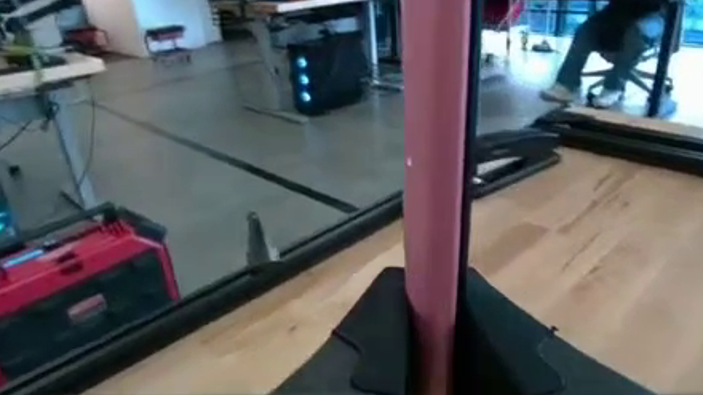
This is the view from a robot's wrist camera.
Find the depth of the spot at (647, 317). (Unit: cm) 35.9 cm.
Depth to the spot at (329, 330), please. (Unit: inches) 15.0 in.
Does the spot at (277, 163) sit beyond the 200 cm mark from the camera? Yes.
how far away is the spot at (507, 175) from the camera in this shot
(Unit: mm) 576 mm.
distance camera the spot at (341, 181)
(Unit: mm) 2655 mm.
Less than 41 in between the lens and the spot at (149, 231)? No.
